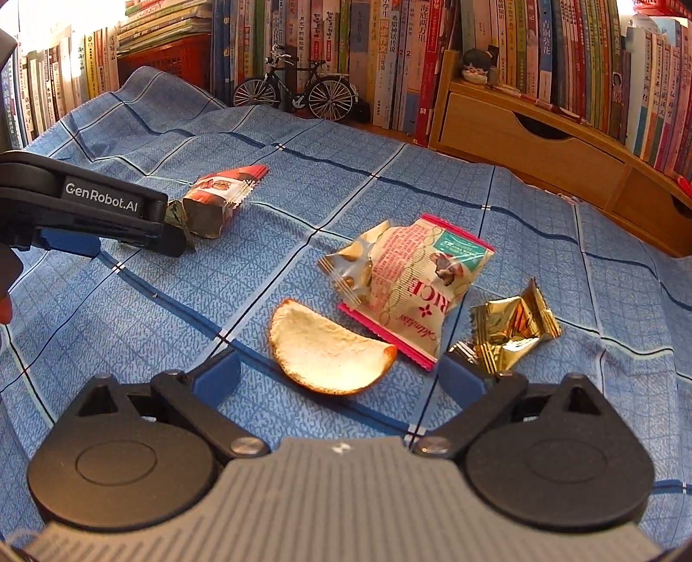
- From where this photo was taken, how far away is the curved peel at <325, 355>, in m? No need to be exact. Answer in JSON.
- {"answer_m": 0.15}
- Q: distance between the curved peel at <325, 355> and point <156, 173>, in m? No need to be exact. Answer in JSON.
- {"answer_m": 0.27}
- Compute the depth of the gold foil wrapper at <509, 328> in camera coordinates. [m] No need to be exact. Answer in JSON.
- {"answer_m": 0.15}
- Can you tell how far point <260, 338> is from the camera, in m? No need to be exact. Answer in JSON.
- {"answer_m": 0.17}
